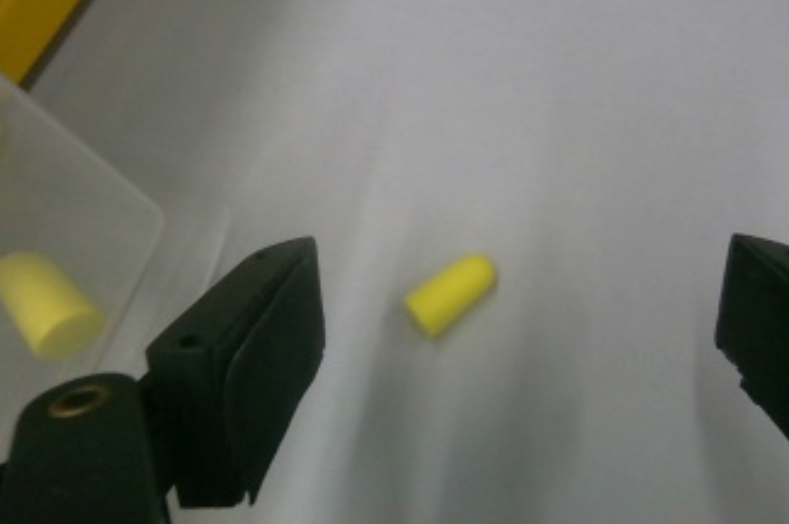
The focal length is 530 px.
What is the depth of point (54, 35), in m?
0.161
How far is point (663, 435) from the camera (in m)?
0.128
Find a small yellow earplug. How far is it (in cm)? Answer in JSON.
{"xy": [59, 321], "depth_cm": 10.0}
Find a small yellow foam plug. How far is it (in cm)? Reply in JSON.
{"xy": [447, 294], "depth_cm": 13.1}
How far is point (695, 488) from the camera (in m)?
0.123
